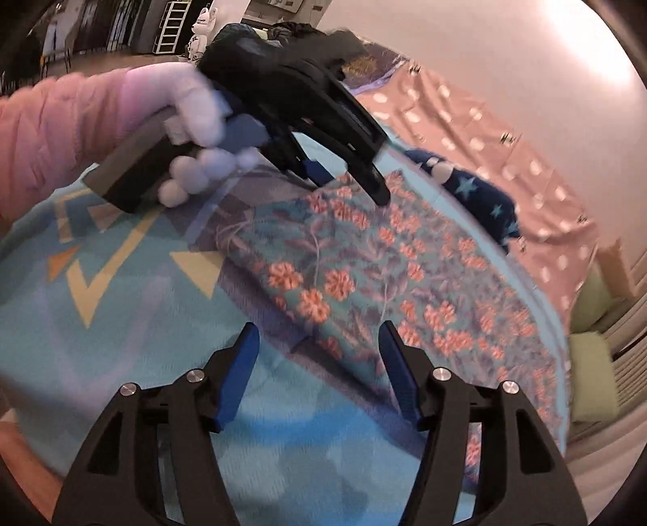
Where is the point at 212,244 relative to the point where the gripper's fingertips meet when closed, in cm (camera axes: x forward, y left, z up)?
(0.5, 6.4, 4.8)

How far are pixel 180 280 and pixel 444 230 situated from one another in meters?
0.270

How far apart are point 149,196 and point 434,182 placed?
1.635 feet

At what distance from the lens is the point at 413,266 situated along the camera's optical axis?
0.182 metres

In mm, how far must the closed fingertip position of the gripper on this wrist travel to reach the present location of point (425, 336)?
66

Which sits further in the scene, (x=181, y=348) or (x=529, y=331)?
(x=529, y=331)

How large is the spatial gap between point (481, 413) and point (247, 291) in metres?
0.118

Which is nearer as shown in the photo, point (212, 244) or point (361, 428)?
point (361, 428)

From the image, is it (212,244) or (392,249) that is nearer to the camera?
(212,244)

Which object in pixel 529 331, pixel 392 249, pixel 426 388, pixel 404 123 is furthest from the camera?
pixel 404 123

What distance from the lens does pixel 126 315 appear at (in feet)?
0.286

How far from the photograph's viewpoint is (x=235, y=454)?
0.074 metres

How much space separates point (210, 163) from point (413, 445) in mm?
185

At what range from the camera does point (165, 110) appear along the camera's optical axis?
0.101m

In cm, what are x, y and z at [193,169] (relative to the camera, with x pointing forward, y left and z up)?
(11.5, 6.9, 5.1)

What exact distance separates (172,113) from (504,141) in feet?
4.399

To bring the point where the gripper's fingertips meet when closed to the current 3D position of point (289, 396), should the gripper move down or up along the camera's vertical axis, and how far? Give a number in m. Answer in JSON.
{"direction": "down", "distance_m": 0.023}

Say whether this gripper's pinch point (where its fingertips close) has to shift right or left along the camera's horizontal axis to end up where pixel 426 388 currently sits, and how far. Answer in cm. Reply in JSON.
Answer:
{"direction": "right", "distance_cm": 3.4}

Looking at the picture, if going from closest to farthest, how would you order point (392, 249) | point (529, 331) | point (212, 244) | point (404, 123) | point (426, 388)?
point (426, 388) < point (212, 244) < point (392, 249) < point (529, 331) < point (404, 123)

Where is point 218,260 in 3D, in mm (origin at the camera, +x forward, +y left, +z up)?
(129, 56, 2)

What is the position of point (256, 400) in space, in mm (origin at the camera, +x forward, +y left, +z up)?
(94, 28, -59)

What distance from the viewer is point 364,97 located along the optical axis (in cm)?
95.1

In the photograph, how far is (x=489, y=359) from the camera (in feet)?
0.535

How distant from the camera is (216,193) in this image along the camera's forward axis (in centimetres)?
16.2

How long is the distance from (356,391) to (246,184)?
16.3 cm

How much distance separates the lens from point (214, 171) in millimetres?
122

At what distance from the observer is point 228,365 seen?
78mm
